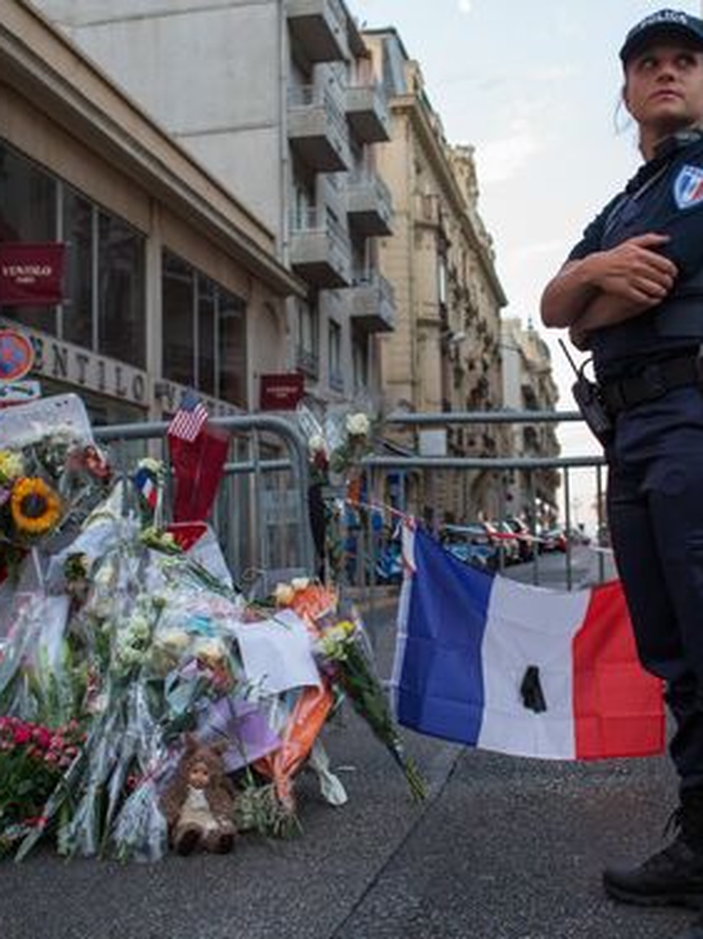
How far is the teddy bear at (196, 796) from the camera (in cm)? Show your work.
Endpoints: (194, 736), (204, 851)
Physical size ~ 32.9 cm
Size in the image = sqrt((204 - 194)**2 + (851 - 736)**2) = 115 px
Focal length ~ 1130 px
Depth = focal length * physical size / size in the image = 1130 * 32.9 / 115 = 323.3 cm
